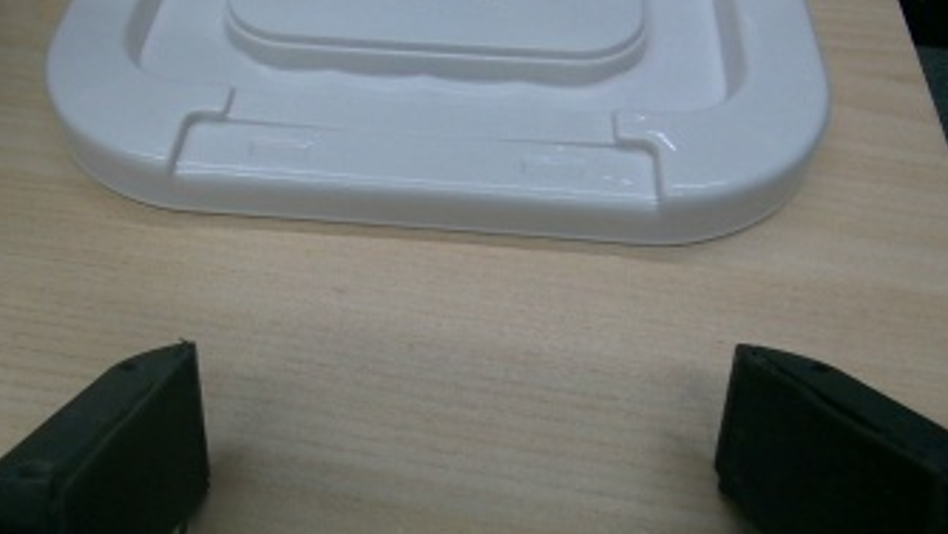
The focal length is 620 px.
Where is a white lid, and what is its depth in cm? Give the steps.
Location: (444, 106)
Edges: (61, 117), (824, 117)
Size in pixels = 824 - 61 = 763 px
Actual size ~ 15.5 cm
Distance = focal length * actual size / size in pixels = 620 * 15.5 / 763 = 12.6 cm
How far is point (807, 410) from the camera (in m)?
0.072
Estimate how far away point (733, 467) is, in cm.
8.6
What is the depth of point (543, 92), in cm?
13.7
